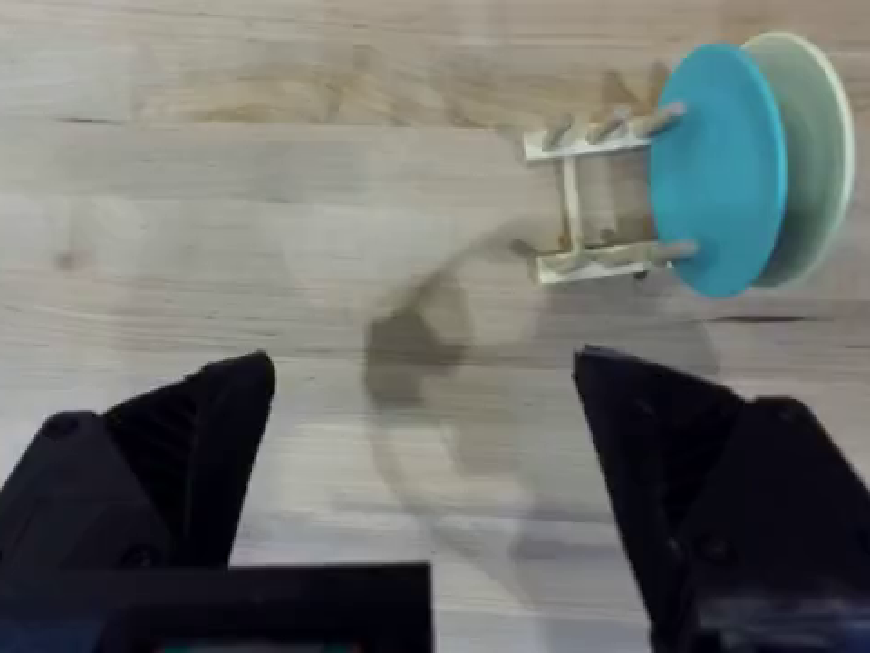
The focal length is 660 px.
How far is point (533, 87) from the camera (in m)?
0.38
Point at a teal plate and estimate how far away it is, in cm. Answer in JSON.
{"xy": [716, 167], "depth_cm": 30.0}
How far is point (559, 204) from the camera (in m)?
0.38
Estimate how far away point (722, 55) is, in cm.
28.2
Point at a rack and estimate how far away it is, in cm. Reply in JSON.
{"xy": [602, 200], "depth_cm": 37.3}
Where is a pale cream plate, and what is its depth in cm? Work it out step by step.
Position in the image: (812, 147)
Edge pixels: (796, 36), (808, 271)
Span in pixels = √((808 − 796)² + (271 − 36)²) = 235 px
Real span ≈ 9.6 cm
Depth = focal length × real span ÷ span in pixels = 660 × 9.6 ÷ 235 = 27.0 cm
